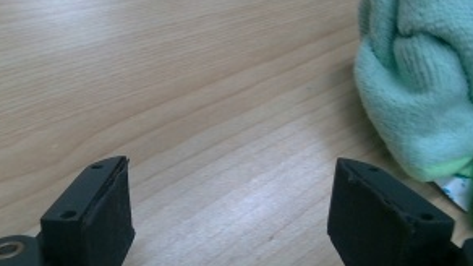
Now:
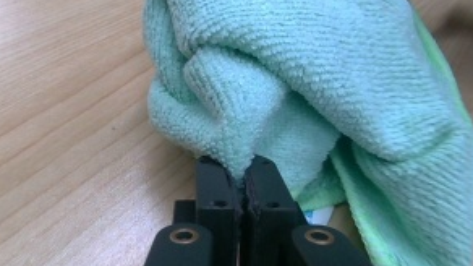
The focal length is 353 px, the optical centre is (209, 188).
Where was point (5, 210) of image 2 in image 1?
[231, 130]
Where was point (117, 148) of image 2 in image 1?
[312, 103]
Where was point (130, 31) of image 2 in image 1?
[318, 17]
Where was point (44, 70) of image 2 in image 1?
[253, 36]
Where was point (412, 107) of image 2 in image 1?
out of view
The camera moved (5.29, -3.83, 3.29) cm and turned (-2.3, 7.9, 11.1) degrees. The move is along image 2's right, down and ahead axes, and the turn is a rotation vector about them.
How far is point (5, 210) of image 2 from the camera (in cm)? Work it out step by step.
In image 1: (231, 130)
Lens distortion: small
Without the rotation = (231, 130) rotated by (2.3, -7.9, -11.1) degrees = (169, 117)
Parallax in x = 169 - 5 = 164 px
Pixels from centre = 169 - 209 = -40 px
Depth = (focal length · move right - pixels from centre · move ahead) / parallax = (353 · 5.29 - (-40) · 3.29) / 164 = (1867.37 - (-131.6)) / 164 = 1998.97 / 164 = 12.2 cm
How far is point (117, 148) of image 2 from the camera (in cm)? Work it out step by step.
In image 1: (312, 103)
Lens distortion: small
Without the rotation = (312, 103) rotated by (2.3, -7.9, -11.1) degrees = (243, 77)
Parallax in x = 243 - 117 = 126 px
Pixels from centre = 243 - 209 = 34 px
Depth = (focal length · move right - pixels from centre · move ahead) / parallax = (353 · 5.29 - 34 · 3.29) / 126 = (1867.37 - 111.86) / 126 = 1755.51 / 126 = 13.9 cm
